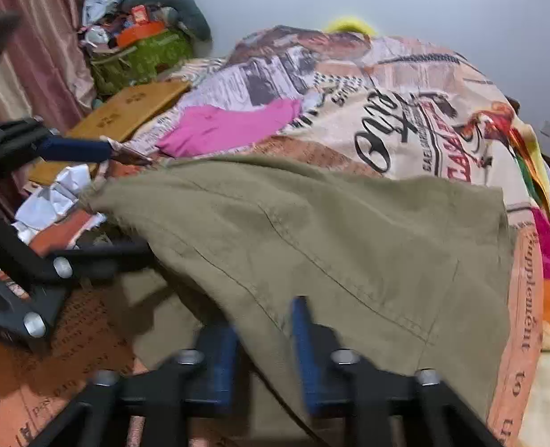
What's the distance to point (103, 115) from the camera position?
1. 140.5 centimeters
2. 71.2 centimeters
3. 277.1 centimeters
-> 2
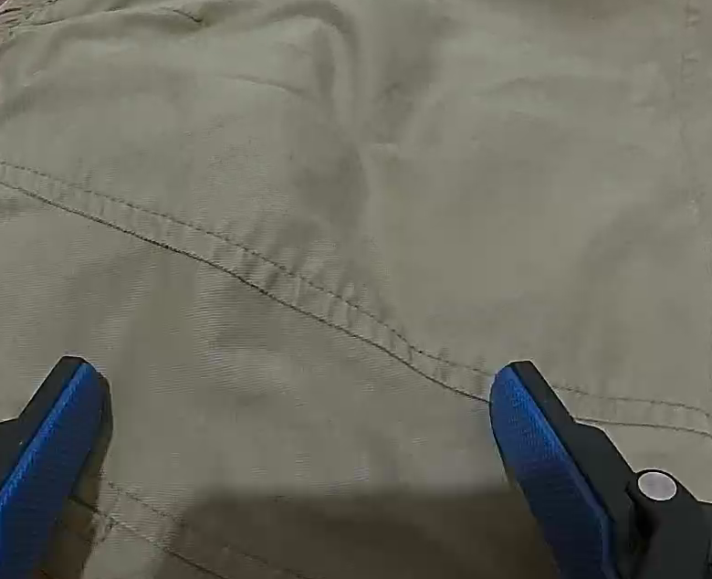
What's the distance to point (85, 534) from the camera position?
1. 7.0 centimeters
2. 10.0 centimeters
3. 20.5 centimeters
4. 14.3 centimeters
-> 2
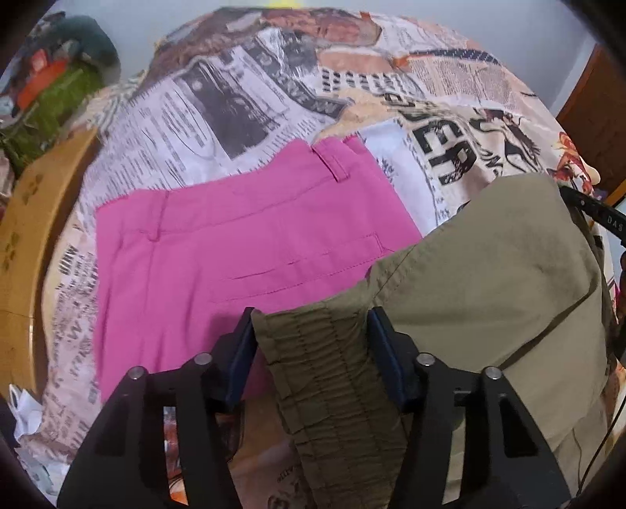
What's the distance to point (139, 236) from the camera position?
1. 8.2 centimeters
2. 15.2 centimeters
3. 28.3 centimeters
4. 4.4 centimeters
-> 2
